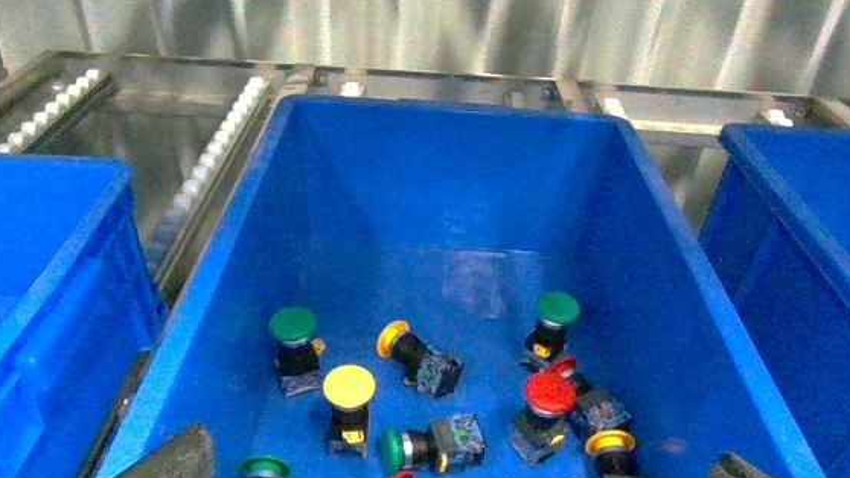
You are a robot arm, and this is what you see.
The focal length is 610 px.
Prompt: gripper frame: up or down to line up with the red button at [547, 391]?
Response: down

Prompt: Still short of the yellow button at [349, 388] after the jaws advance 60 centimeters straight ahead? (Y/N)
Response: N

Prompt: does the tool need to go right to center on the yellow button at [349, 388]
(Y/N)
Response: N

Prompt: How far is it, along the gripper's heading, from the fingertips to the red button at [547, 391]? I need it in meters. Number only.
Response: 0.303

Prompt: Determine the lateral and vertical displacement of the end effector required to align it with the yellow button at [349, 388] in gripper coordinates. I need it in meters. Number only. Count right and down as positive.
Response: -0.051, 0.207

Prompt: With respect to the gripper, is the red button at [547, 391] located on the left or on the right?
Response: right

